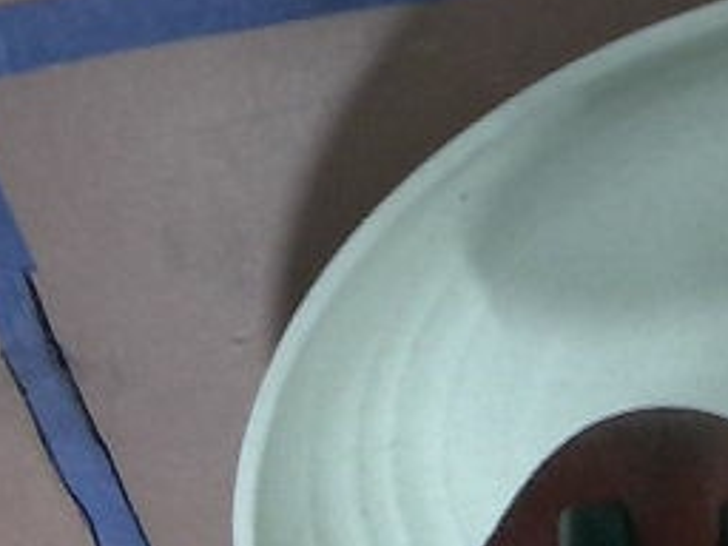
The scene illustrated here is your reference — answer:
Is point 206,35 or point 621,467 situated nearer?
point 621,467

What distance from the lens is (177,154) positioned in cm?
19.8

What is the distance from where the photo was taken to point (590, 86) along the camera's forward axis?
167 millimetres

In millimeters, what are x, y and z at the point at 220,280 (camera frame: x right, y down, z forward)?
(-22, 1, 211)

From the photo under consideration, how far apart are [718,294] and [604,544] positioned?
6.7 cm

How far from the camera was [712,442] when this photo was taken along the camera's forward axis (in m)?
0.160

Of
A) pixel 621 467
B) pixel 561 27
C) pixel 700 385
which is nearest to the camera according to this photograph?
pixel 621 467

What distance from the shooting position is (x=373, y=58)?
0.610 ft

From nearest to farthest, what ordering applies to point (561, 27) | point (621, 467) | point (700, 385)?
point (621, 467)
point (561, 27)
point (700, 385)

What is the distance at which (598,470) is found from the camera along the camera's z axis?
16.1 centimetres

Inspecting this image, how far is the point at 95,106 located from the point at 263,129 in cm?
2.4

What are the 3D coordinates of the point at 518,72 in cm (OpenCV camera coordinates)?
(2.2, -2.8, 18.6)

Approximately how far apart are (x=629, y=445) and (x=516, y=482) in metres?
0.068

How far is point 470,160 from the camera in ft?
0.565

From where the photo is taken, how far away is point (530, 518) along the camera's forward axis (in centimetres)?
16.0

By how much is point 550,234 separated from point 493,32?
0.033m

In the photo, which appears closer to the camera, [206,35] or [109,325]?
[206,35]

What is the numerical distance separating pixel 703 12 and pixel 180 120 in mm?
80

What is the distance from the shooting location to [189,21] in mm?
185

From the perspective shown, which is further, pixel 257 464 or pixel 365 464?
pixel 365 464

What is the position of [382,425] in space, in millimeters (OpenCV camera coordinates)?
(3, 24, 218)

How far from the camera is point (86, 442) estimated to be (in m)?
0.234
